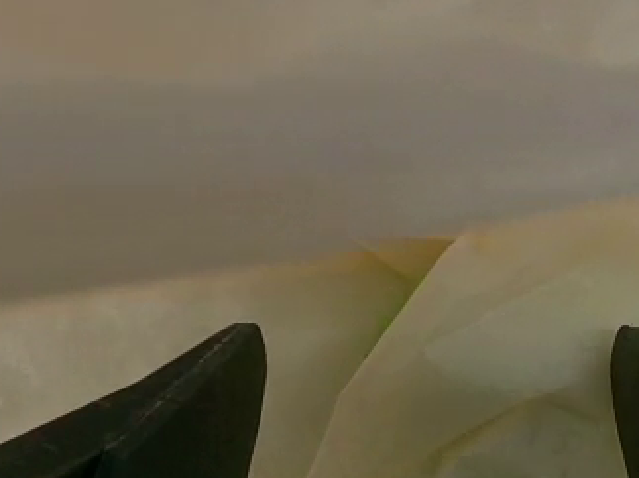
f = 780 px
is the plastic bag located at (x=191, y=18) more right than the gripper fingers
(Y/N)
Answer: N
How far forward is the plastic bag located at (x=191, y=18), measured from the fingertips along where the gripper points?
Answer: About 8.6 cm along the axis.
